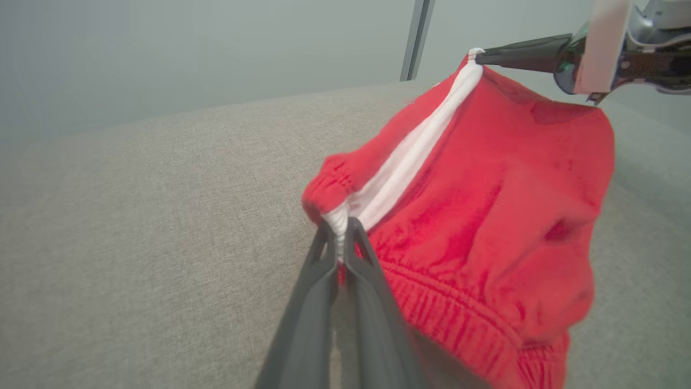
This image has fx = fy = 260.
Question: Distance from camera: which is greater, the point at (x=483, y=116) or the point at (x=203, y=63)?
Answer: The point at (x=203, y=63)

Question: how far away is the point at (x=85, y=254) from the point at (x=321, y=109)
Answer: 24.0 centimetres

Question: The point at (x=85, y=254) — depth?
Answer: 13.5 centimetres

Question: What distance separates the point at (x=145, y=263) from the point at (x=483, y=116)?
Answer: 26.8 centimetres

Question: When you look at this photo, can you tell me which of the two, the point at (x=321, y=109) or the point at (x=145, y=263), is positioned farther away from the camera that took it?
Answer: The point at (x=321, y=109)

